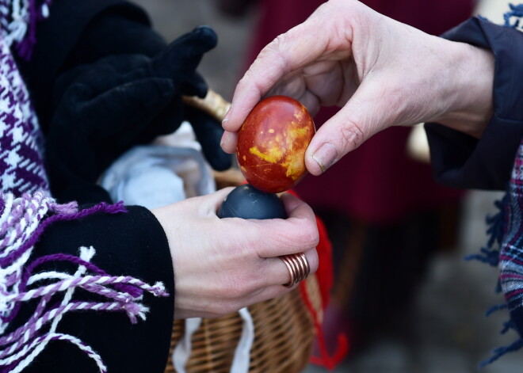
Input: Who's farther from the camera here, the spot at pixel column 1, row 274 or the spot at pixel column 247, row 126?
Output: spot at pixel column 247, row 126
Input: Of the two, the gold ring at column 296, row 268 and the spot at pixel column 93, row 24, which one is farther back?
Output: spot at pixel column 93, row 24
Input: I'd like the distance from the camera to the black leather glove at column 127, row 110. Answer in cm. Number only.
Output: 58.1
Input: What depth would a depth sensor at the camera report for the spot at pixel column 79, row 235, in cm? Number only.
Output: 50.6
Input: From the spot at pixel column 93, row 24, how far is the gold ring at column 296, row 268, in cm? Number only.
Output: 24.7
